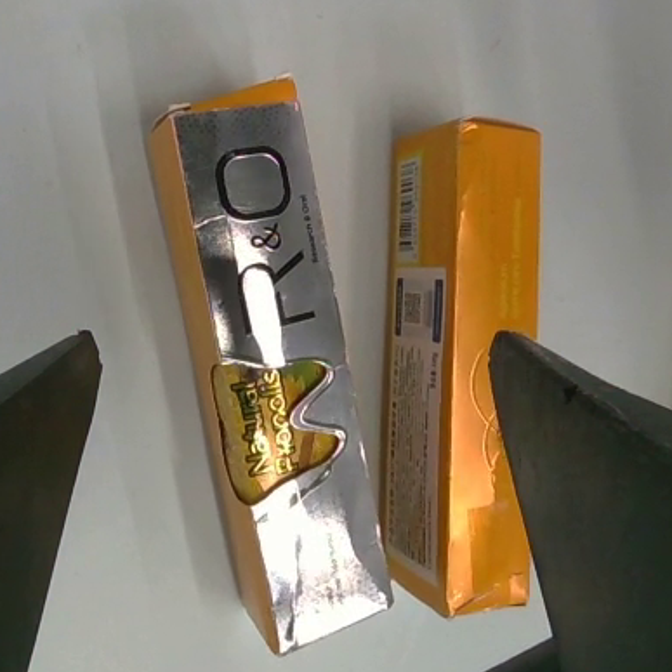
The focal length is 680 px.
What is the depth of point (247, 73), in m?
0.269
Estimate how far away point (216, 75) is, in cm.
26.4
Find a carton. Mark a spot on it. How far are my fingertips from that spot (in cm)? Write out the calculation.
Where the fingertips would meet: at (290, 350), depth ≈ 14.9 cm
Carton: at (230, 158), depth ≈ 22.3 cm
Ahead = object depth − fingertip depth = 22.3 − 14.9 = 7.4 cm
Right of the fingertips ≈ -2.1 cm
Down from the fingertips ≈ -5.4 cm
Total distance = √(ahead² + right² + down²) = √(7.4² + (-2.1)² + (-5.4)²) = 9.4 cm
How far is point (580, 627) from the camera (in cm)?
10.3
